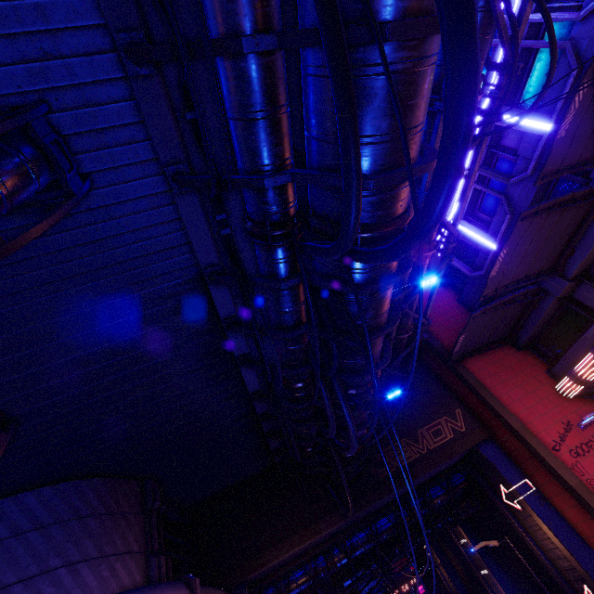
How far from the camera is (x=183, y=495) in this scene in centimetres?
1283

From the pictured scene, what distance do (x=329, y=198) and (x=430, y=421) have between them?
616 inches

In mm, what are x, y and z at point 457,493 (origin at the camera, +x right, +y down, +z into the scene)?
(9139, 11205, 16953)

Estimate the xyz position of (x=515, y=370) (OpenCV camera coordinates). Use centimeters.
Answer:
(1152, 389, 1565)

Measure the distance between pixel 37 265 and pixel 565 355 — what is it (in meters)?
19.9

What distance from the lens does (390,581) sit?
38.3 meters

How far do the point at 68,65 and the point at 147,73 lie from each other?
992 millimetres

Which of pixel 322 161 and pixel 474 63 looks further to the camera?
pixel 322 161

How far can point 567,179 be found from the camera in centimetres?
1247

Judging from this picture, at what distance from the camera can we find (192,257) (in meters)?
6.07

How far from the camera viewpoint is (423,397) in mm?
17125

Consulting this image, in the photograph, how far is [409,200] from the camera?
483cm

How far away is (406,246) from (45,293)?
20.1ft

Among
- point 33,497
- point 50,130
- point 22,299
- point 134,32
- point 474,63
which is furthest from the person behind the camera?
point 33,497

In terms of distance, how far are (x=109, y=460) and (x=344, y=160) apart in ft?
35.8

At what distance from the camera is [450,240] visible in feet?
37.8

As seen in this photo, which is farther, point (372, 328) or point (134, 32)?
point (372, 328)

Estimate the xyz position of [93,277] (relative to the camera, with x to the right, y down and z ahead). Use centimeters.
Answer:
(-378, -35, 551)

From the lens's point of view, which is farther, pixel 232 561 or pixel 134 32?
pixel 232 561

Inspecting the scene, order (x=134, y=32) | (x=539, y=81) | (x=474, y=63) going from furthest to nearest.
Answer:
1. (x=539, y=81)
2. (x=134, y=32)
3. (x=474, y=63)

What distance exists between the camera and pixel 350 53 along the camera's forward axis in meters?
3.24

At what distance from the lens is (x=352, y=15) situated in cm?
303

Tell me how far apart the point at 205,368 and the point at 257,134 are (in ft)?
20.9
